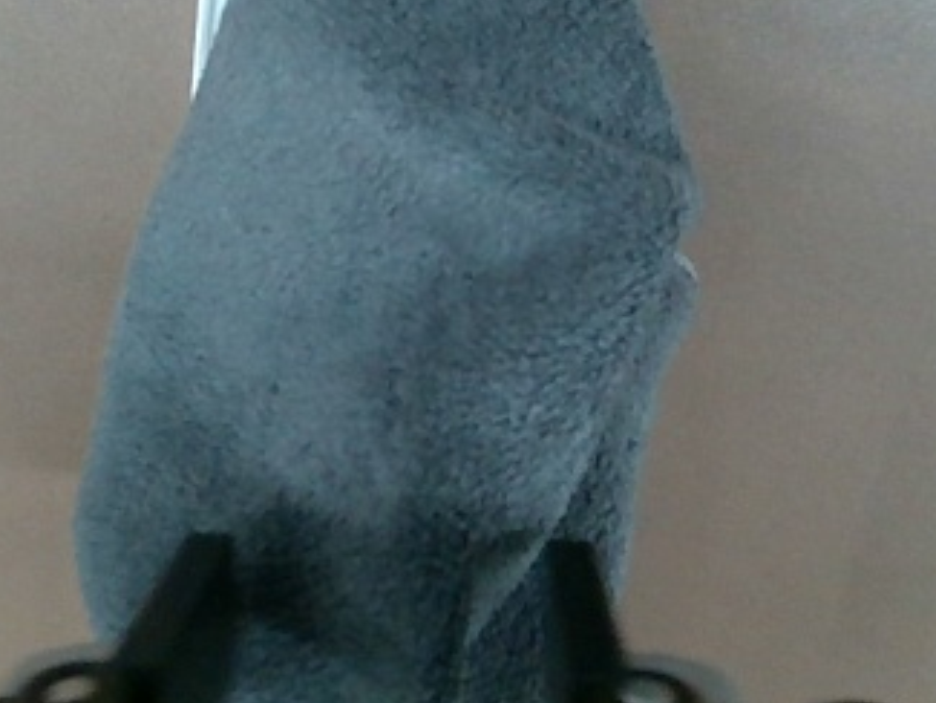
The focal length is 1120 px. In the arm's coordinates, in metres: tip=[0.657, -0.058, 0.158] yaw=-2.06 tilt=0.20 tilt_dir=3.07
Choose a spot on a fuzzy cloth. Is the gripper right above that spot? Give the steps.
Fuzzy cloth: pixel (393, 266)
Where the gripper would land: (388, 642)
Error right in the picture ~ 0.003 m
Error up in the picture ~ 0.056 m
Picture right, in the arm's axes = (cos(yaw), sin(yaw)) = (cos(-2.06), sin(-2.06)) = (-0.470, -0.883)
Picture up, in the arm's axes = (-sin(yaw), cos(yaw)) = (0.883, -0.470)
Move = error right * picture right + error up * picture up = 0.003 * (-0.470, -0.883) + 0.056 * (0.883, -0.470) = (0.048, -0.029) m
Goal = tip + move = (0.657, -0.058) + (0.048, -0.029) = (0.705, -0.087) m
Distance to move = sqrt(0.048**2 + (-0.029)**2) = 0.056 m
Lined up (within 0.02 m)? 0.056 >= 0.02, so no
